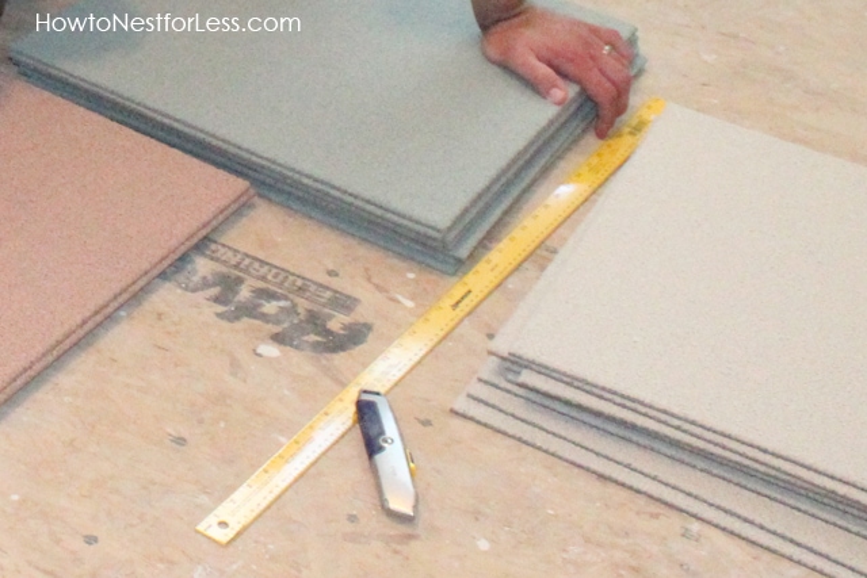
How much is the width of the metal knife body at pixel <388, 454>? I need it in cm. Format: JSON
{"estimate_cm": 4.0}
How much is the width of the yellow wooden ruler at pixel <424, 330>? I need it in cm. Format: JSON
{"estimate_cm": 3.4}
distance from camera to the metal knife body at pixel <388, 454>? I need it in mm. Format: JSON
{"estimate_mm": 1505}
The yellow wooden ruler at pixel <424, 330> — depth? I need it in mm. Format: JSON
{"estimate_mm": 1648}
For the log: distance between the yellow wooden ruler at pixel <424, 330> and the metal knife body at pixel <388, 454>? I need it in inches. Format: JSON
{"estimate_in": 7.7}
